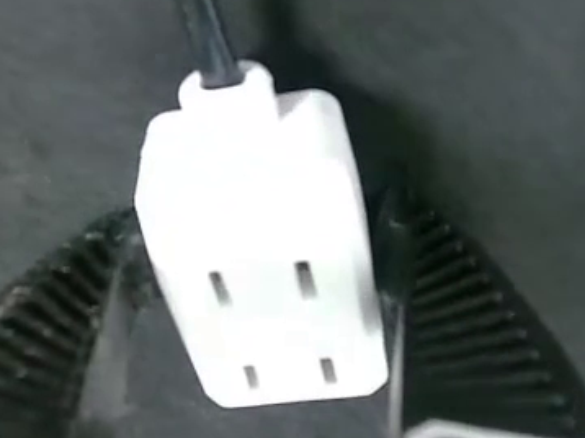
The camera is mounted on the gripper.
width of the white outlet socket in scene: 33 mm
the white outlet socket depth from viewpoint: 109 mm
